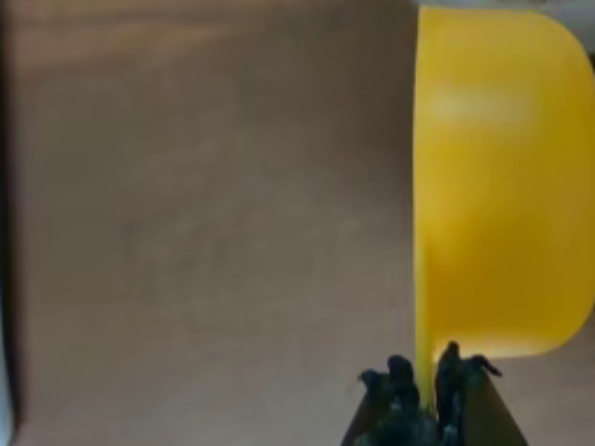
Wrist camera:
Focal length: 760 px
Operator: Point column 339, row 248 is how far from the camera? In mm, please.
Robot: 262mm
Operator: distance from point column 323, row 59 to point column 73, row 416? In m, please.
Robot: 0.149m
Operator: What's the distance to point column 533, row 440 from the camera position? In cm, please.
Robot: 23.9cm
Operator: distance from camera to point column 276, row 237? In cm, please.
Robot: 26.7cm
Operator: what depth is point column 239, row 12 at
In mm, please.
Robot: 284mm
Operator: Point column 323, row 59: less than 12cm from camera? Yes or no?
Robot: No
